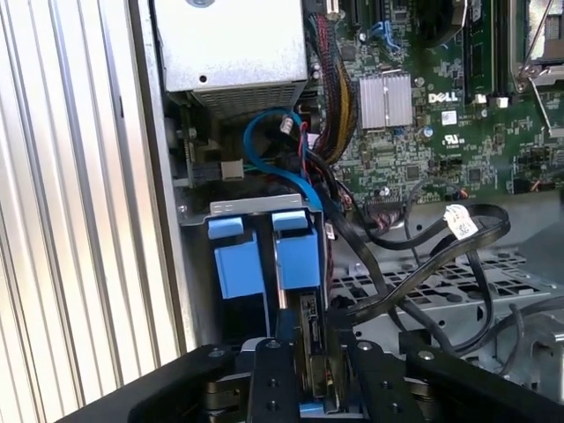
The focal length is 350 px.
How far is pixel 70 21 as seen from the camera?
0.970 feet

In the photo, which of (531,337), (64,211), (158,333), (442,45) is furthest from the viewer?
(158,333)

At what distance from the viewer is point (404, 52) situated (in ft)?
0.960

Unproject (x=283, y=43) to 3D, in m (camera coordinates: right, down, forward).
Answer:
(0.000, -0.075, 0.150)

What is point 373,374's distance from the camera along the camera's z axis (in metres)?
0.092

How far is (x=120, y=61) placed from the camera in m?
0.303

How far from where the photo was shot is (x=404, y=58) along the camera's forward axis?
0.293m

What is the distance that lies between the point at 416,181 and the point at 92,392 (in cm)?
37.1

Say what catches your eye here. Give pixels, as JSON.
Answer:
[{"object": "black disk wire", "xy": [377, 305]}, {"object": "blue wire", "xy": [248, 139]}]

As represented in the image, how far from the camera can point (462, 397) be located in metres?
0.089

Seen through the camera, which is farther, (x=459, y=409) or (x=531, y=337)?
(x=531, y=337)

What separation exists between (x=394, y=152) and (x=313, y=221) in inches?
6.42

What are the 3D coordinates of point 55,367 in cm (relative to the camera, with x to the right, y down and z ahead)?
(-22.0, 14.6, 33.2)

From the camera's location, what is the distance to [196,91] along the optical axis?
0.152m

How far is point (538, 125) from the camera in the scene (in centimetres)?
31.1

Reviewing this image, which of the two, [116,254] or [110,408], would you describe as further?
[116,254]

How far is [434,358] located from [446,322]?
0.545ft

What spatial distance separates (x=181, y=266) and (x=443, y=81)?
0.271 m
